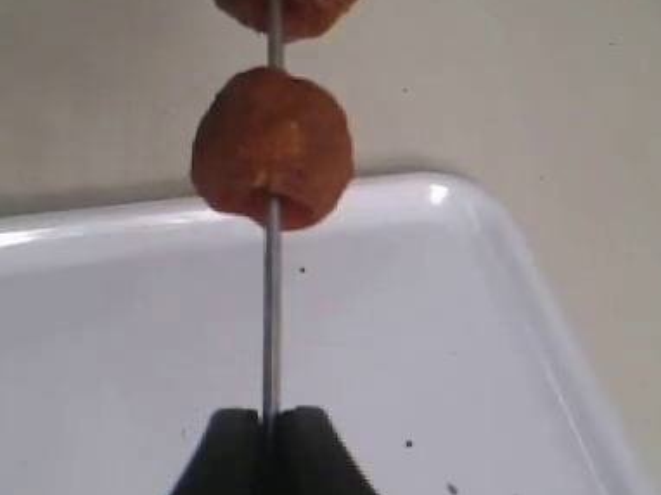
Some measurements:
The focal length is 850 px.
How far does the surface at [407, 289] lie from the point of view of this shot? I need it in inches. 12.8
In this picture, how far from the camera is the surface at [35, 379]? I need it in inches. 11.0
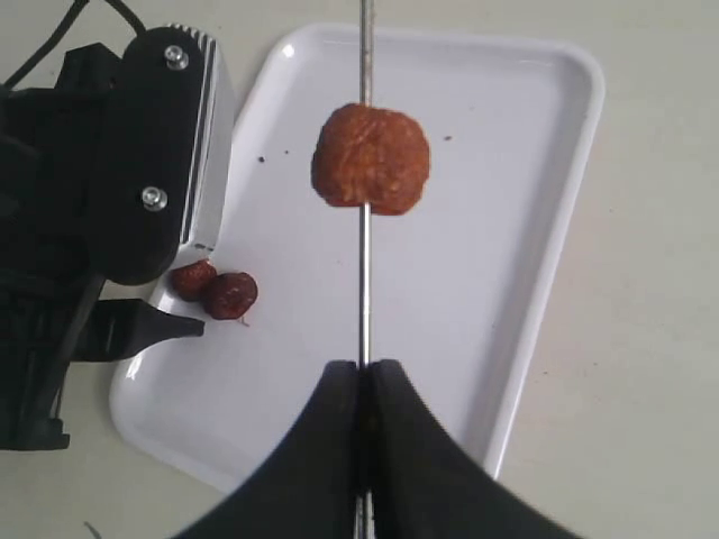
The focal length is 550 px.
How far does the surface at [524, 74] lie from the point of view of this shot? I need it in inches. 11.6
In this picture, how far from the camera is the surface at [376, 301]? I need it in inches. 10.7
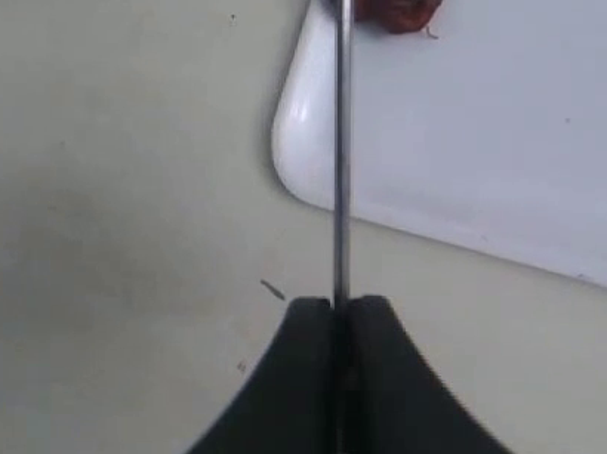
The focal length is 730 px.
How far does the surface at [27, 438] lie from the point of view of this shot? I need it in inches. 14.2
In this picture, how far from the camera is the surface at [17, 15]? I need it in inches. 17.3
